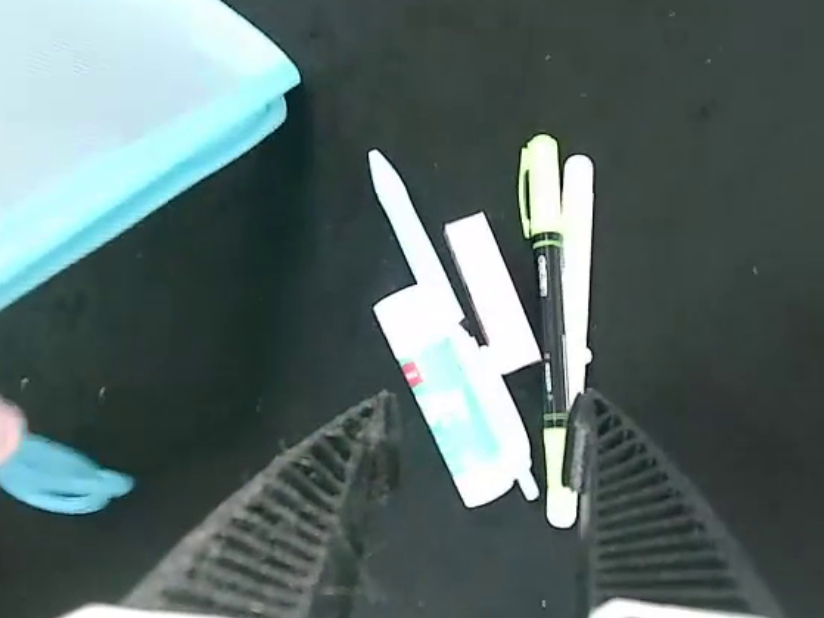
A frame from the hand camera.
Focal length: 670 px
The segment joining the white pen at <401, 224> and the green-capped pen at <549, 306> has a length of 6.8 cm.
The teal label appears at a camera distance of 25.9 cm.
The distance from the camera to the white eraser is 26.7 cm.
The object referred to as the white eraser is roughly 6.5 cm long.
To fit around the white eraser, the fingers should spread 1.8 cm.
